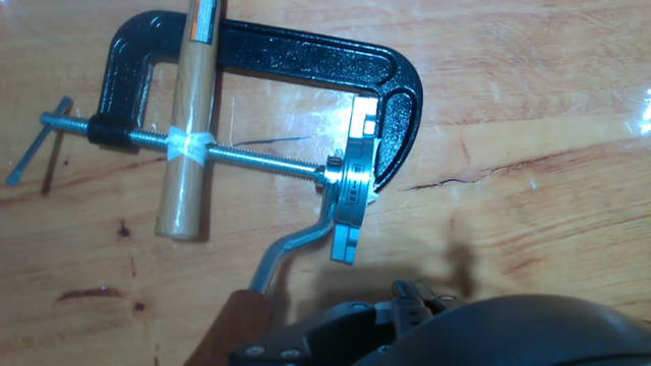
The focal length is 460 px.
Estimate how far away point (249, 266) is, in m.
0.44
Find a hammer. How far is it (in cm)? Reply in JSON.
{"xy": [188, 136], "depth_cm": 39.5}
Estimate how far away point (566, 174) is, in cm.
43.5
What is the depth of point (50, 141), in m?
0.45
